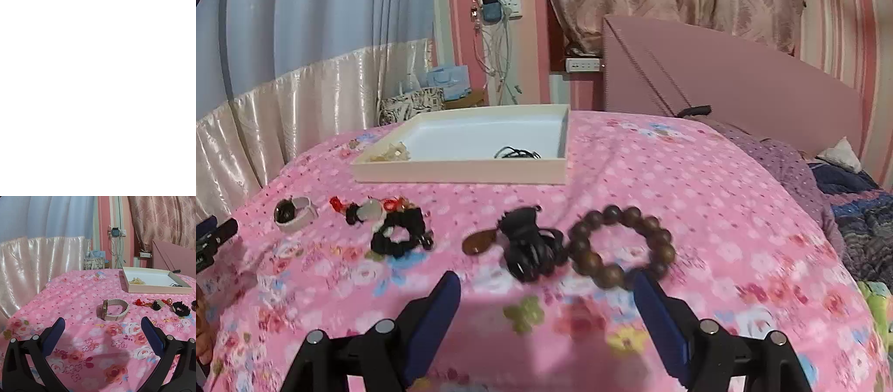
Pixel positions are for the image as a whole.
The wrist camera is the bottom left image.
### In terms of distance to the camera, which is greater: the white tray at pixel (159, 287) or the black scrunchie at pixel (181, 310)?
the white tray

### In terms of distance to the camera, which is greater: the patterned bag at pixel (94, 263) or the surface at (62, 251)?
the patterned bag at pixel (94, 263)

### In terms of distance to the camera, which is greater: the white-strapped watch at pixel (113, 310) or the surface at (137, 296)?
the surface at (137, 296)

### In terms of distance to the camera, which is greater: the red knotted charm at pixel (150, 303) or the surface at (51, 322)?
the red knotted charm at pixel (150, 303)

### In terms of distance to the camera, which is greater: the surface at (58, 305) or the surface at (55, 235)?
the surface at (55, 235)

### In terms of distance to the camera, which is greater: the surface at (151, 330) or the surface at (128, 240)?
the surface at (128, 240)

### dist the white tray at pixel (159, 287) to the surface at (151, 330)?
28.0cm

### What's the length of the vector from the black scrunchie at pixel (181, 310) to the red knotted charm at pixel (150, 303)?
11.6cm

